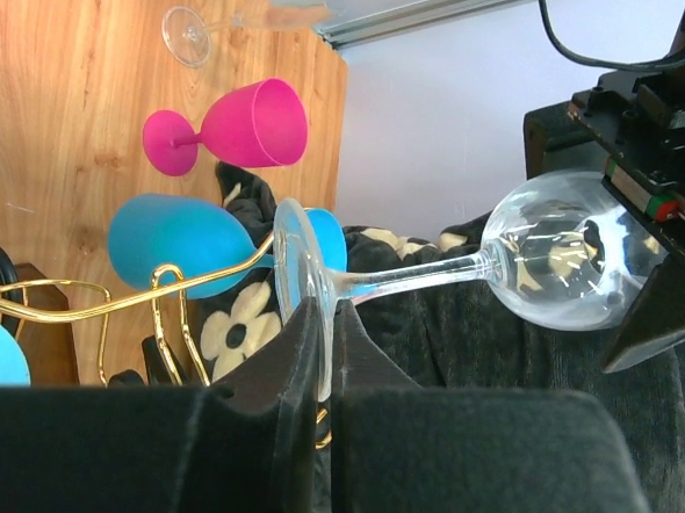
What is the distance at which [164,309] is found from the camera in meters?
0.519

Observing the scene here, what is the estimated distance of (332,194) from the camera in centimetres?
81.0

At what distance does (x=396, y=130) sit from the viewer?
77.1 cm

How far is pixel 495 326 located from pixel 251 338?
23.4cm

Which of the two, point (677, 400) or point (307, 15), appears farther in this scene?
point (307, 15)

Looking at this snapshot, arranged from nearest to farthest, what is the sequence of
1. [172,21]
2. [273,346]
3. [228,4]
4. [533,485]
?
[533,485] → [273,346] → [172,21] → [228,4]

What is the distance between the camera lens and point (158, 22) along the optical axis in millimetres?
503

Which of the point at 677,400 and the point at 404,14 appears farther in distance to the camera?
the point at 404,14

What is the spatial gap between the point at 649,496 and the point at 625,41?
560 millimetres

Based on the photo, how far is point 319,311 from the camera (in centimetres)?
13.9

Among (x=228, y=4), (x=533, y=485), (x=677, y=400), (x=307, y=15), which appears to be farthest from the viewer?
(x=228, y=4)

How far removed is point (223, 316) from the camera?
1.562ft

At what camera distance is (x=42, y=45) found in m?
0.404

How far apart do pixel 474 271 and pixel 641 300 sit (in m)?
0.058

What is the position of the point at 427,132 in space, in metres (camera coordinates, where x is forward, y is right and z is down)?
(0.740, 0.141, -0.204)

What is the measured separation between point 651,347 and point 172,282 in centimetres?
20.5

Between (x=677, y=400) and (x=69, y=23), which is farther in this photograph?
(x=69, y=23)

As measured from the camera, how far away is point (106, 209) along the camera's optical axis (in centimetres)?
45.8

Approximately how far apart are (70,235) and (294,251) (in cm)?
35.3

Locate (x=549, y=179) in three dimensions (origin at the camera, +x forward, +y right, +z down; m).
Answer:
(0.185, 0.086, -0.032)

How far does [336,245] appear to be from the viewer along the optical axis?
30.4 centimetres

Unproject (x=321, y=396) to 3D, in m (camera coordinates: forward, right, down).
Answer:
(0.117, -0.005, 0.036)
